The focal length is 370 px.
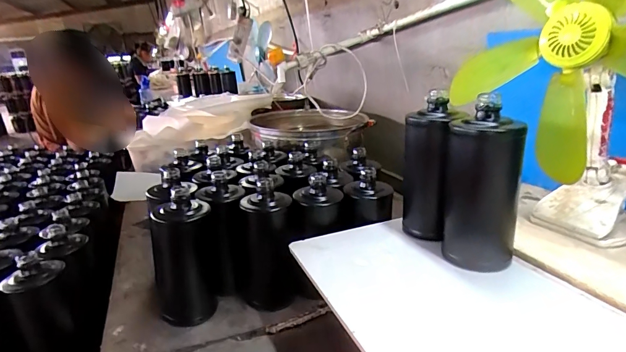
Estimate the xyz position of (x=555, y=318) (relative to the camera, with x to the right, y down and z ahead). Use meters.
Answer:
(0.247, 0.146, 0.376)

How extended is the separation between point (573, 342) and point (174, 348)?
46.4 centimetres

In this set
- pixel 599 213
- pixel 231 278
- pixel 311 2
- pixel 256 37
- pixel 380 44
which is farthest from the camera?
pixel 256 37

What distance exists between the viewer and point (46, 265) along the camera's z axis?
1.833 feet

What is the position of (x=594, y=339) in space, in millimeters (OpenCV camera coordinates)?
(268, 156, 352)

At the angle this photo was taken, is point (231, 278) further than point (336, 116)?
No

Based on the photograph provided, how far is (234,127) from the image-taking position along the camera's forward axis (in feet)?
3.451

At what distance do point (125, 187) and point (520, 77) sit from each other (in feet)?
3.226

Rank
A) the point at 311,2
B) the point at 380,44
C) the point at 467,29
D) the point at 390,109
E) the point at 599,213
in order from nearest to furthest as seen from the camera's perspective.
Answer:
the point at 599,213 < the point at 467,29 < the point at 380,44 < the point at 390,109 < the point at 311,2

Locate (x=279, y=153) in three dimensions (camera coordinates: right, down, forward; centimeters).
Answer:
(-7.1, -4.9, 79.7)

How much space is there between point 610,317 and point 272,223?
0.399m

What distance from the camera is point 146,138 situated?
1.044m

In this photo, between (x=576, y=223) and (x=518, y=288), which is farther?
(x=576, y=223)

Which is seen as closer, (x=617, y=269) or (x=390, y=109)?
(x=617, y=269)

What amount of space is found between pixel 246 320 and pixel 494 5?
0.680 metres

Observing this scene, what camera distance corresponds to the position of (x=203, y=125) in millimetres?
1053

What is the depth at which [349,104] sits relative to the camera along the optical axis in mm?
1342

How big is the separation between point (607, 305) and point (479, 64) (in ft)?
1.077

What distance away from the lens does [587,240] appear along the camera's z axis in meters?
0.456

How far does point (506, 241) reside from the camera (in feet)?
1.394

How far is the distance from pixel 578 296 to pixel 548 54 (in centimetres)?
27.4

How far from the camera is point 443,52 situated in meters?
0.829

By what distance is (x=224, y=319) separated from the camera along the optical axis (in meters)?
0.546
